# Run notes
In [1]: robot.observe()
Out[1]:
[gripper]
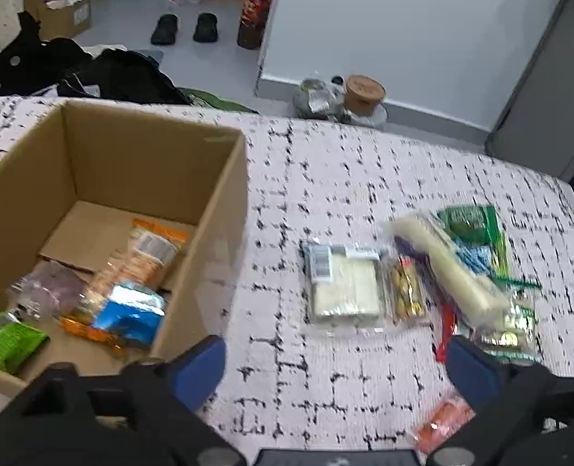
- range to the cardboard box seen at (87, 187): 31.5 cm
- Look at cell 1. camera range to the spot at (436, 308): 30.6 cm
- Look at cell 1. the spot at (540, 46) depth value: 112.5 cm
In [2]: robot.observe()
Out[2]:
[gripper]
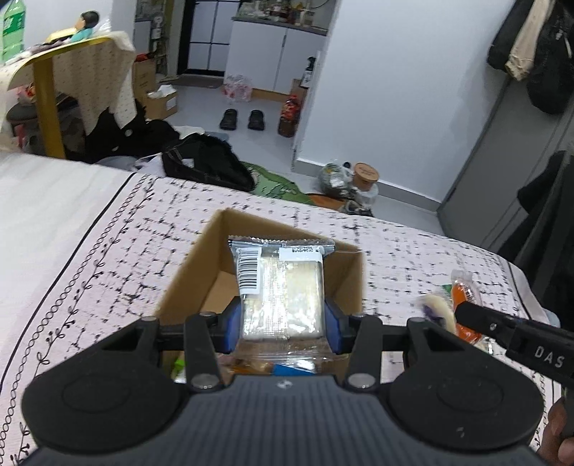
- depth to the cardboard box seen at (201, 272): 25.4 cm
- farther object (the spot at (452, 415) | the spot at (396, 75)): the spot at (396, 75)
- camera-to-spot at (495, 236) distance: 93.8 cm
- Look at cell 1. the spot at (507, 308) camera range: 26.4 cm
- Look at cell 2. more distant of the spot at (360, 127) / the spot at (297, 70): the spot at (297, 70)
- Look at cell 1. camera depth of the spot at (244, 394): 24.2 cm
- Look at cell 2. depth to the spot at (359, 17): 81.3 cm
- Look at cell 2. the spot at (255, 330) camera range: 13.2 cm
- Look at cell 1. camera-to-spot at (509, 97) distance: 131.2 cm
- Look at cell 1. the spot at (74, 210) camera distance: 31.5 cm
